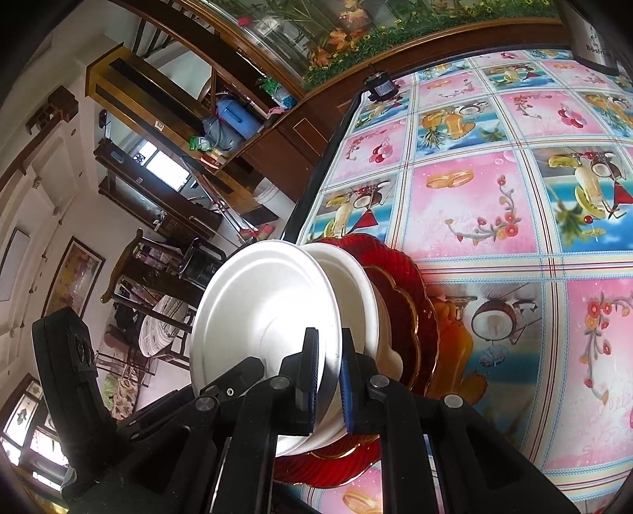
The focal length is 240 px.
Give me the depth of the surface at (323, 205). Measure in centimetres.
34.4 cm

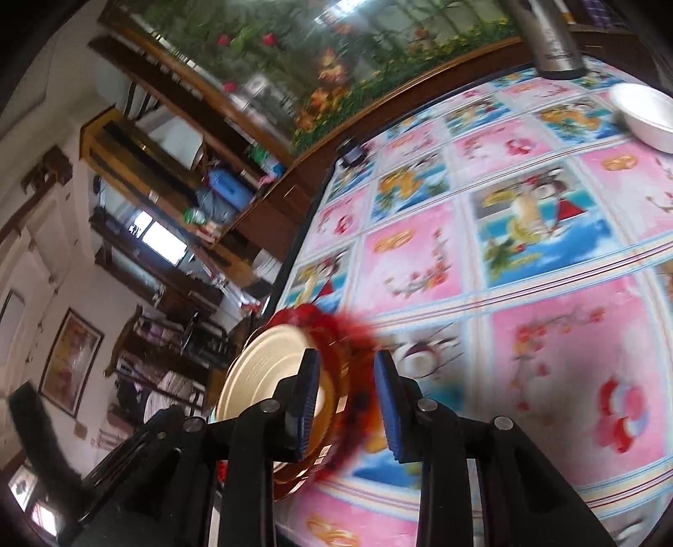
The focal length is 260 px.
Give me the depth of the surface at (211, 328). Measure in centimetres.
108.6 cm

